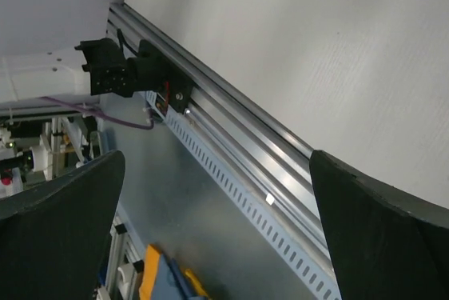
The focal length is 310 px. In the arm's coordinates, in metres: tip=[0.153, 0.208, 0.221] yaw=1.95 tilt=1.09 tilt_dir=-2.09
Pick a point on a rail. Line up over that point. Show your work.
Rail: pixel (232, 108)
Going straight down, the gripper lands at: (395, 118)
Offset right in the picture ~ -0.227 m
Offset up in the picture ~ -0.008 m (as if seen from straight overhead; perspective puts the point's pixel above the landing spot)
Picture right, in the arm's axes = (cos(yaw), sin(yaw)) = (cos(1.95), sin(1.95)) = (-0.370, 0.929)
Picture up, in the arm's axes = (-sin(yaw), cos(yaw)) = (-0.929, -0.370)
Move = offset right * picture right + offset up * picture up = -0.227 * (-0.370, 0.929) + (-0.008) * (-0.929, -0.370) = (0.091, -0.208) m
Target = tip + move = (0.153, 0.208) + (0.091, -0.208) = (0.244, 0.000) m
Length of the move = sqrt(0.091**2 + (-0.208)**2) = 0.227 m
Lined up before the move (within 0.02 m)? 0.227 >= 0.02, so no
